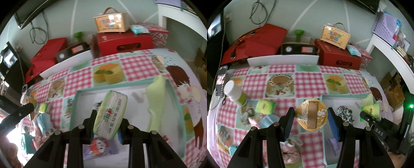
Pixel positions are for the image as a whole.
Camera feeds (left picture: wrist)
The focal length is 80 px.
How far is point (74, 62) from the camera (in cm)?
39.5
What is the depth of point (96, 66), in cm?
32.0
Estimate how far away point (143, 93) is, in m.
0.211
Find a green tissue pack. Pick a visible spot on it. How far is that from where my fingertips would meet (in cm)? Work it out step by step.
Where the fingertips would meet: pixel (105, 113), depth ≈ 12.9 cm
Green tissue pack: pixel (110, 115), depth ≈ 7.6 cm
Forward = object depth - fingertip depth = 7.6 - 12.9 = -5.3 cm
Right of the fingertips ≈ 0.5 cm
Down from the fingertips ≈ -1.2 cm
Distance = sqrt(forward^2 + right^2 + down^2) = sqrt((-5.3)^2 + 0.5^2 + (-1.2)^2) = 5.5 cm
